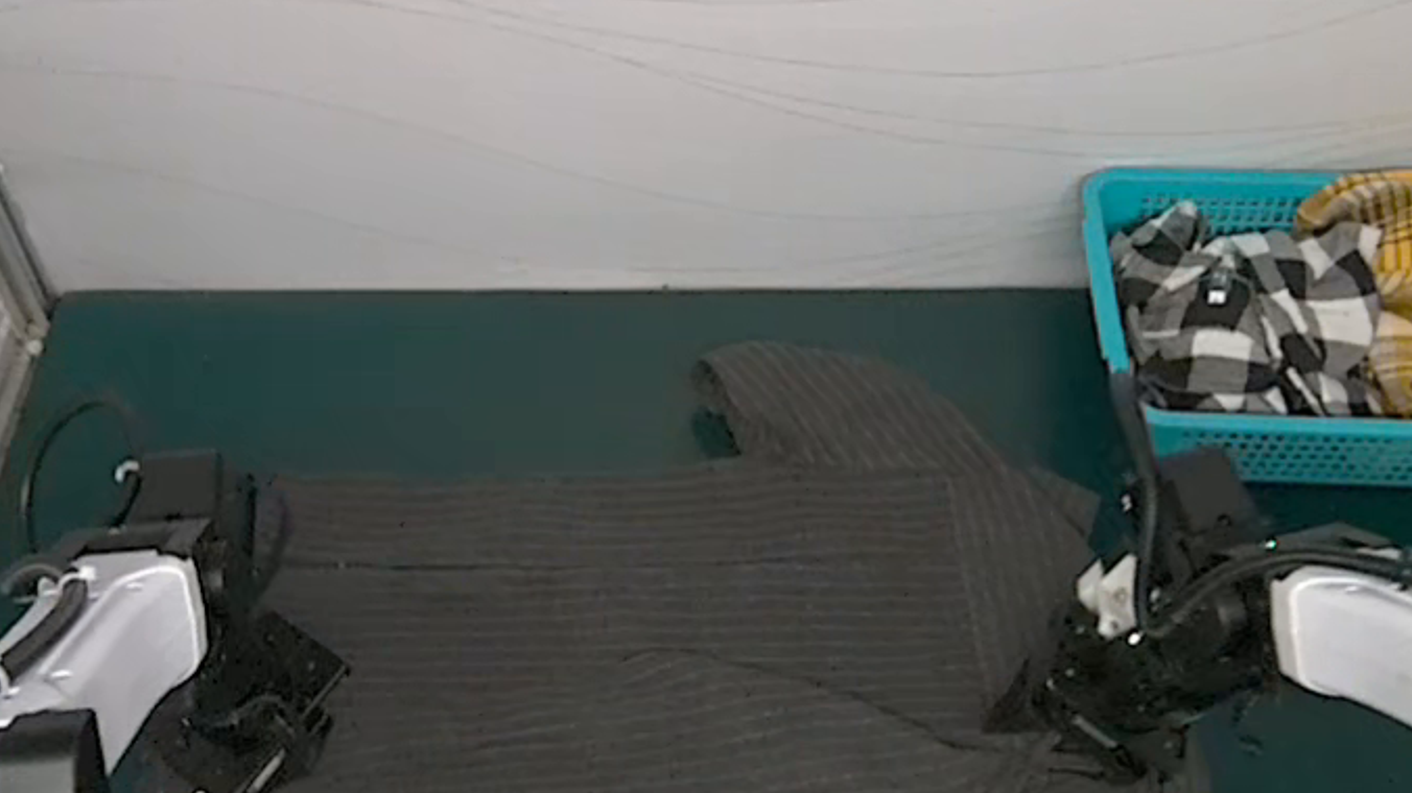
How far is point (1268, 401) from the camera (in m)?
1.070
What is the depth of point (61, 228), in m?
1.221
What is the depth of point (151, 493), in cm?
79.1
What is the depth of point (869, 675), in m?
1.013
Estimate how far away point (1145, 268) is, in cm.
113.7
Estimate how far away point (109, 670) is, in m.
0.587
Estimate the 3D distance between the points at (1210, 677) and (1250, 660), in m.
0.078
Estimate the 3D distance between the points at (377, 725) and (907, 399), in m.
0.451
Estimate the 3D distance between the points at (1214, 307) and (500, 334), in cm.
56.6
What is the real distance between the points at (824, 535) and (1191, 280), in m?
0.333
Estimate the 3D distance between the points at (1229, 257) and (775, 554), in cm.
41.0
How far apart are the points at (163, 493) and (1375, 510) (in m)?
0.824
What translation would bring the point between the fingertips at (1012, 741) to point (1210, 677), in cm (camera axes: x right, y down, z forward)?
7.4, -6.4, -14.9
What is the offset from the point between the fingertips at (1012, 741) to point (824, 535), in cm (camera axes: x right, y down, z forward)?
-10.6, -11.9, 14.4
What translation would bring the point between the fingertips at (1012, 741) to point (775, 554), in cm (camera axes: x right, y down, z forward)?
-14.1, -10.7, 13.0
